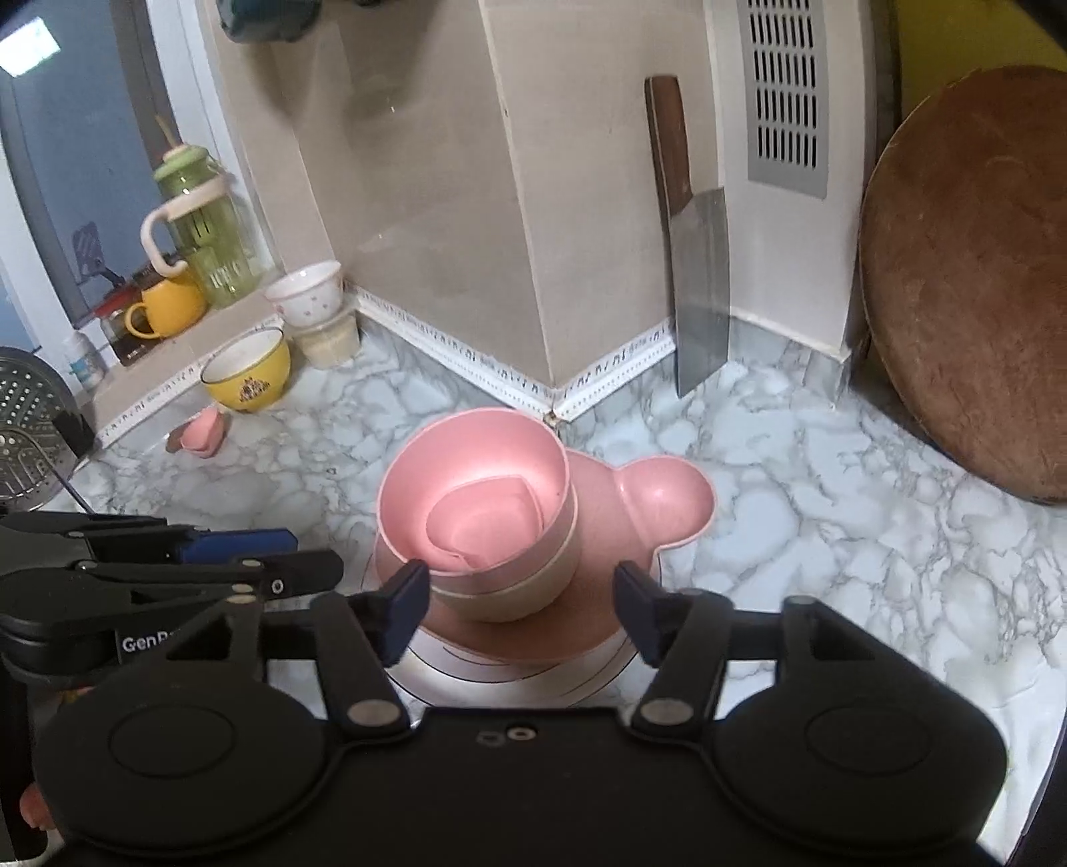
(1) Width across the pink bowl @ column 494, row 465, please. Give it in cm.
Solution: 11.1 cm.
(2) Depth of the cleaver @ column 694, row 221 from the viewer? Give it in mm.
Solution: 377 mm.
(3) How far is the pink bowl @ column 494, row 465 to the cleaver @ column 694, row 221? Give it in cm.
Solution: 27.3 cm.
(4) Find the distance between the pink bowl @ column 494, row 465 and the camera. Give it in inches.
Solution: 12.4 in.
